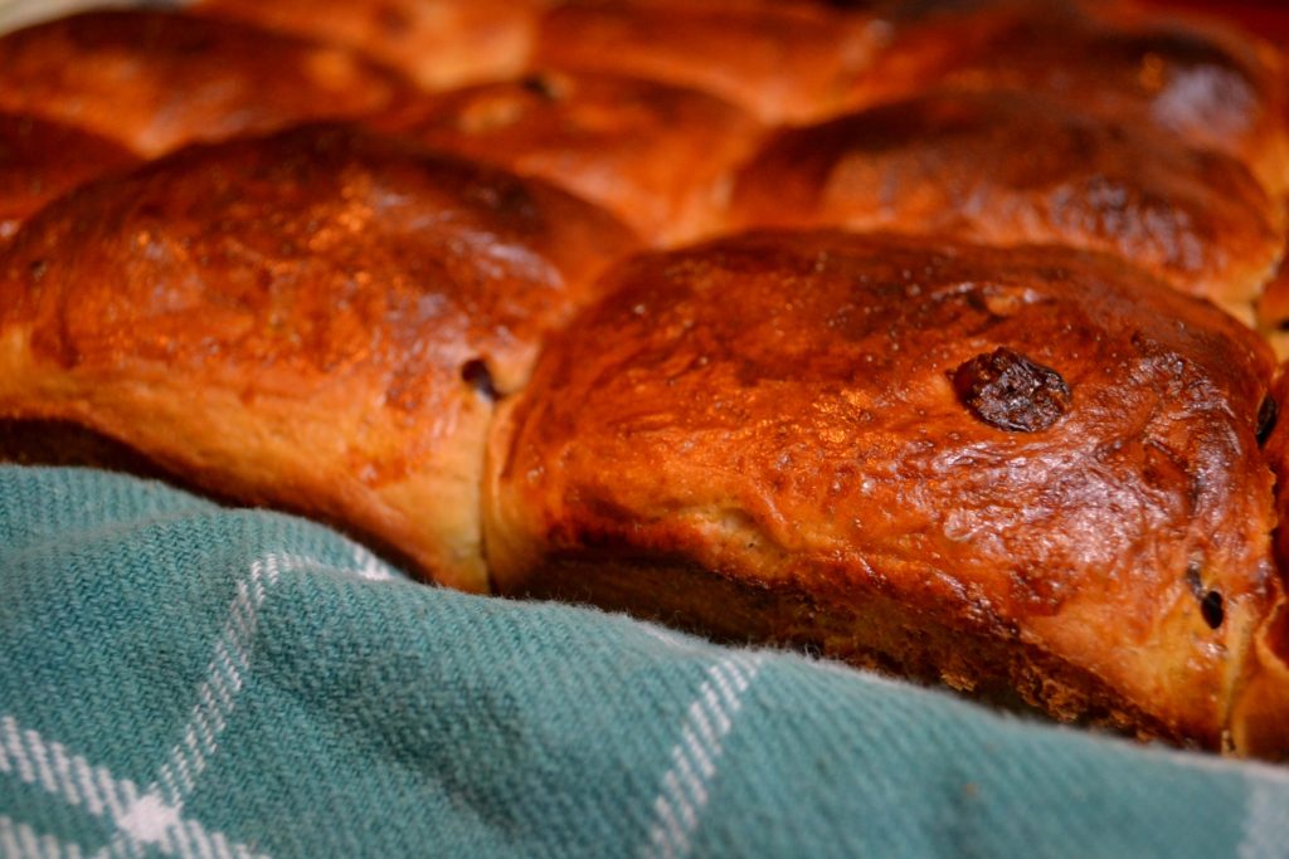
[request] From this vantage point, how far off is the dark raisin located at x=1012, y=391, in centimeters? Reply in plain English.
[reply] The dark raisin located at x=1012, y=391 is at a depth of 13.8 centimeters.
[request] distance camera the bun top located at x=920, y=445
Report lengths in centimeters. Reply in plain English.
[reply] The depth of the bun top located at x=920, y=445 is 13.7 centimeters.
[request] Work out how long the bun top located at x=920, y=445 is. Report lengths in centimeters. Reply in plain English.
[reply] Based on the photo, the length of the bun top located at x=920, y=445 is estimated at 7.1 centimeters.
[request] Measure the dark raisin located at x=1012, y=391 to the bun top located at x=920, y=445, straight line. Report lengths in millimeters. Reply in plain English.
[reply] Taking depth into account, the dark raisin located at x=1012, y=391 and the bun top located at x=920, y=445 are 10 millimeters apart.
